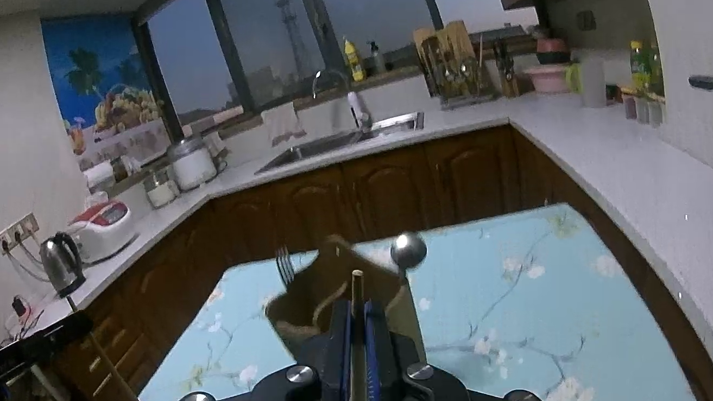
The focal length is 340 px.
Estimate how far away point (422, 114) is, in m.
1.58
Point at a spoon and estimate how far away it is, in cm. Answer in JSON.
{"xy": [408, 250], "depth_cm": 31.4}
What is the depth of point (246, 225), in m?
1.60
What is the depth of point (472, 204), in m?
1.32
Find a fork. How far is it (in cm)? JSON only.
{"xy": [284, 264], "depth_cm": 37.9}
